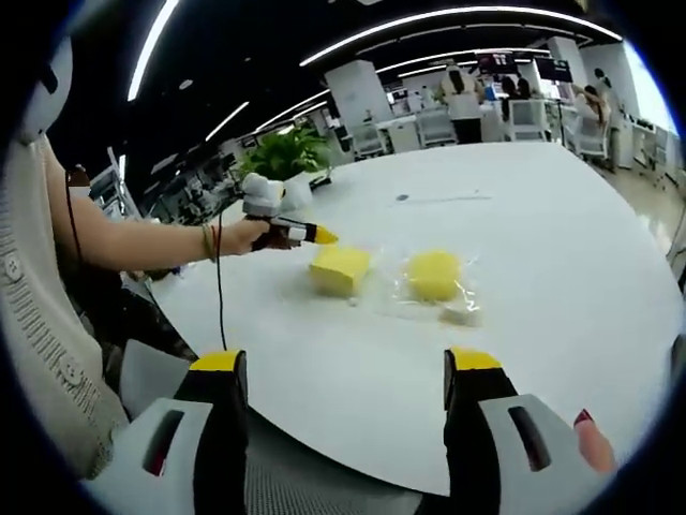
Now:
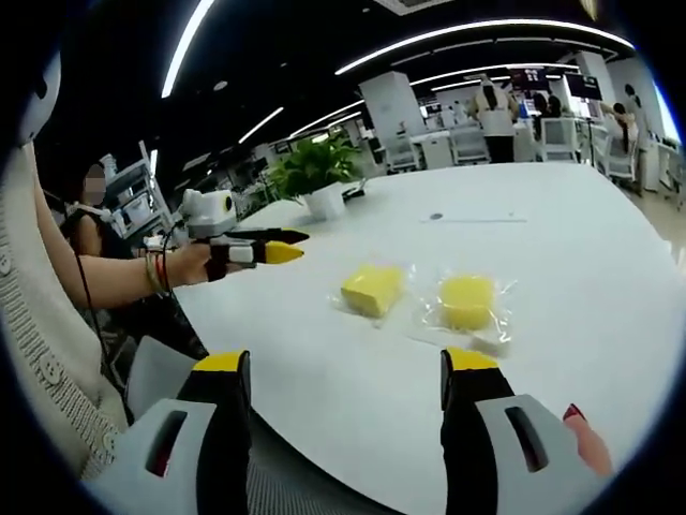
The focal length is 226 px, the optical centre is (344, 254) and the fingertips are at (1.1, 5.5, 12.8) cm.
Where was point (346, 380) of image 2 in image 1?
[325, 358]
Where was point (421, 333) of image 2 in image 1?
[392, 307]
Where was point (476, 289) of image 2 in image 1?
[443, 263]
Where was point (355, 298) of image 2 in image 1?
[327, 280]
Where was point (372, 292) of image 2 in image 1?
[350, 273]
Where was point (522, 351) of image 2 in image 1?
[492, 319]
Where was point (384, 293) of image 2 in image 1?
[358, 273]
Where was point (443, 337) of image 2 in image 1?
[412, 310]
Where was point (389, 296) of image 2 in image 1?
[361, 276]
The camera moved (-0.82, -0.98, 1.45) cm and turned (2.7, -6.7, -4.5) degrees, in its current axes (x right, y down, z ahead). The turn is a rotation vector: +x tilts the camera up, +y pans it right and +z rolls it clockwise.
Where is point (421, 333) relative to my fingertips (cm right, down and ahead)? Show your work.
In image 1: (392, 307)
Lens distortion: small
With the camera's turn undone = (392, 307) rotated by (-2.7, 6.7, 4.5) degrees = (416, 325)
Shift in y = 325 - 333 = -8 px, too small to triangulate
Estimated depth ≈ 29.0 cm
Right of the camera ≈ 10.8 cm
Down from the camera ≈ 11.1 cm
Offset = (right, down, depth) - fingertips = (10.8, 11.1, 29.0) - (1.1, 5.5, 12.8) = (9.7, 5.6, 16.2) cm
Would closing now pinch that exact spot? no
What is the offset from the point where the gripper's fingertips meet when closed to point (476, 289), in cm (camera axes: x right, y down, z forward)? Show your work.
In image 1: (443, 263)
Lens distortion: too large to triangulate
Estimated depth ≈ 26.5 cm
Right of the camera ≈ 17.7 cm
Down from the camera ≈ 4.7 cm
Offset = (right, down, depth) - fingertips = (17.7, 4.7, 26.5) - (1.1, 5.5, 12.8) = (16.6, -0.8, 13.7) cm
Would closing now pinch that exact spot? no
